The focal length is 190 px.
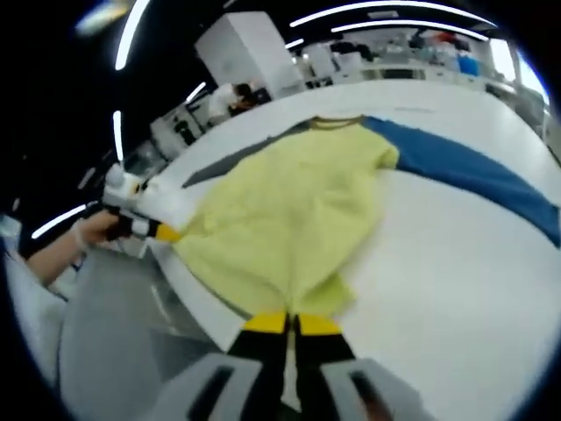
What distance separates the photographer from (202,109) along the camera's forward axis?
4.405m

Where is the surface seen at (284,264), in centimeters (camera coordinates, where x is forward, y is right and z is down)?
(16.5, -0.4, 3.4)

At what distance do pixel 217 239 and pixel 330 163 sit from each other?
193 mm

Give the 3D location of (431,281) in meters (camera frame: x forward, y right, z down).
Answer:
(0.111, 0.116, 0.044)

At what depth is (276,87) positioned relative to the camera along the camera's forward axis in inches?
87.54

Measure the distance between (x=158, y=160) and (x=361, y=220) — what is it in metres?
6.129

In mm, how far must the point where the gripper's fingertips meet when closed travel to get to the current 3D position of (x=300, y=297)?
5

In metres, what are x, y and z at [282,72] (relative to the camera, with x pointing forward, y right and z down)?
(2.202, -0.099, -2.531)

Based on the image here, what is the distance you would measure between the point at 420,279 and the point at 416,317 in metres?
0.032

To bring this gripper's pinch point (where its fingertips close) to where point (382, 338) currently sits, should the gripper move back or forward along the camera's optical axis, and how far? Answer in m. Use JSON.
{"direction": "back", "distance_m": 0.024}

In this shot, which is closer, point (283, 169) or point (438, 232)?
point (438, 232)

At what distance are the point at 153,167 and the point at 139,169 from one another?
0.486 metres

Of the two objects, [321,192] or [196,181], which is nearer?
[321,192]

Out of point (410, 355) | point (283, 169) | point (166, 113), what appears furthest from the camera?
point (166, 113)

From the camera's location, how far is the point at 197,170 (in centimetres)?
60.1

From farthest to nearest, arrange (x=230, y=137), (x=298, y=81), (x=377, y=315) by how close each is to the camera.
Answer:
(x=298, y=81) → (x=230, y=137) → (x=377, y=315)

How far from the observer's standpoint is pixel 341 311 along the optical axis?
0.425ft

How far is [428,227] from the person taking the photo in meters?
0.141

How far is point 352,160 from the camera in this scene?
231mm

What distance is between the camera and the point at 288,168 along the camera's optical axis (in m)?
0.279

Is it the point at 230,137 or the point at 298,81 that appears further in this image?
the point at 298,81

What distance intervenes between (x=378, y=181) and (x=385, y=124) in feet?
0.602

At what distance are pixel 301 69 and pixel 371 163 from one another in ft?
8.838

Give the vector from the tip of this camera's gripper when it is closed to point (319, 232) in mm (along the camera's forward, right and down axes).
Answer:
(35, 16, -51)

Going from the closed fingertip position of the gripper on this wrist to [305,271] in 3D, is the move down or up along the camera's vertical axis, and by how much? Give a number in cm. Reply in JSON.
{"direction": "up", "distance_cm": 2.1}

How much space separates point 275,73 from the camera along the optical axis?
6.963 ft

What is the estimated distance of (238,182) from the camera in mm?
334
